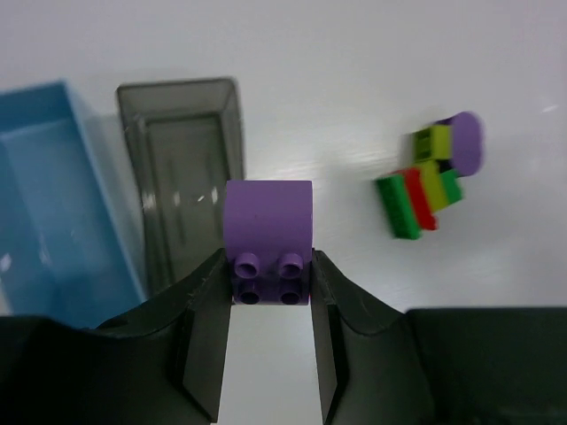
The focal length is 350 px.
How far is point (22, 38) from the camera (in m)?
0.266
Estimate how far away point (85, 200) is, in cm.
27.4
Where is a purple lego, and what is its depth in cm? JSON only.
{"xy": [268, 212], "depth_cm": 12.3}
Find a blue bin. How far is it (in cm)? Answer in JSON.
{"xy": [66, 266], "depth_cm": 27.1}
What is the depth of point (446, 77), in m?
0.364
